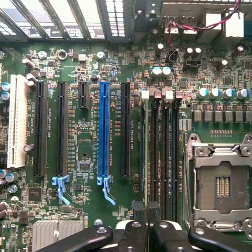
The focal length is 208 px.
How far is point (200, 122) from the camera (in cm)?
20.6
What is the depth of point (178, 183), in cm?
20.1
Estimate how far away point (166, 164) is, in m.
0.20
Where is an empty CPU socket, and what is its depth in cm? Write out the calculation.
Location: (223, 184)
Opposite edges: (221, 143), (228, 230)
Size in pixels = √((228 − 221)² + (230 − 143)²) = 87 px
Real size ≈ 8.4 cm
Distance = focal length × real size / size in pixels = 208 × 8.4 / 87 = 20.1 cm
